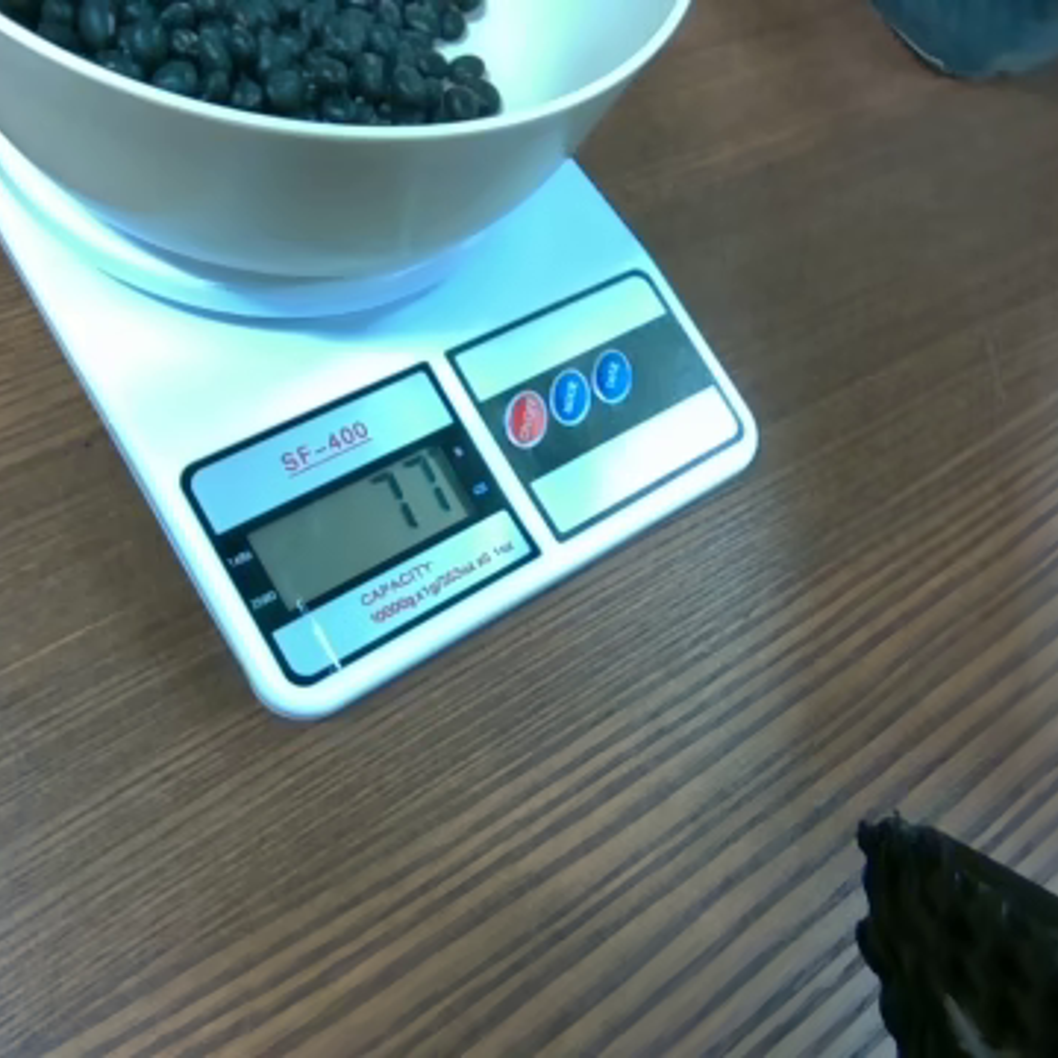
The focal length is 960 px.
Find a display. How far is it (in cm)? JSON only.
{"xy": [395, 504], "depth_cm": 22.4}
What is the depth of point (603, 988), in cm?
21.3
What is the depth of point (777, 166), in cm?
32.8
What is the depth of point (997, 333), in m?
0.321
